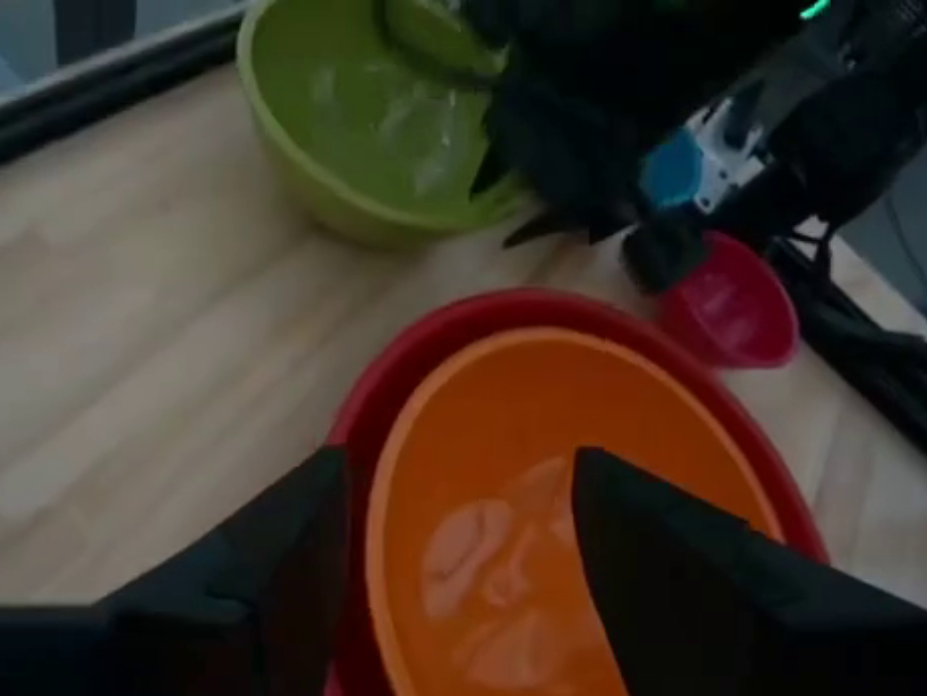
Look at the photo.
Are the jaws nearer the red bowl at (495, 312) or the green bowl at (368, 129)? The red bowl.
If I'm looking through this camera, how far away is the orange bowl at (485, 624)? About 11.9 inches.
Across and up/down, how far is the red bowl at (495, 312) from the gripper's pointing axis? 1.0 inches right; 1.0 inches down.
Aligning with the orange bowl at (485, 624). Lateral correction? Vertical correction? 0.8 inches right; 6.3 inches down.
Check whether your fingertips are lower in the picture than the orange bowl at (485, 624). No.
